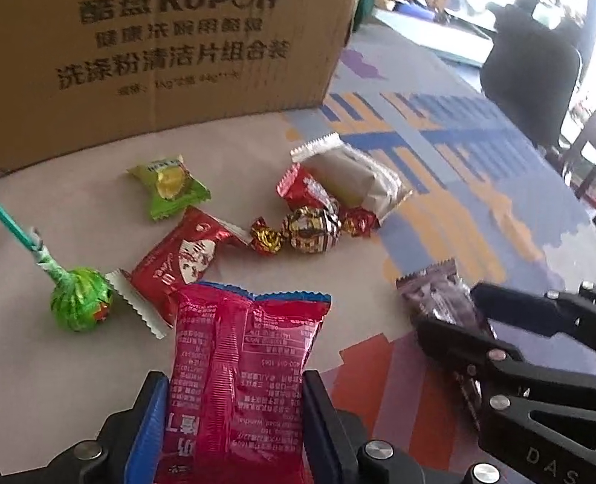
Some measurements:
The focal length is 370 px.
deeper of the red sachet located at 182,262 and the foil-wrapped chocolate located at 312,231 - the foil-wrapped chocolate
the red sachet located at 182,262–the foil-wrapped chocolate located at 312,231 distance - 6.1 cm
which farther the glossy pink pouch located at 239,388 or the upright cardboard box located at 146,26 - the upright cardboard box
point 371,483 vs the white-wrapped cake located at 351,177 nearer camera - point 371,483
point 0,359 depth from viewpoint - 11.0 cm
Euclidean distance the green candy located at 166,184 to the glossy pink pouch located at 239,388 - 10.7 cm
the green candy located at 166,184 distance to camera - 17.0 cm
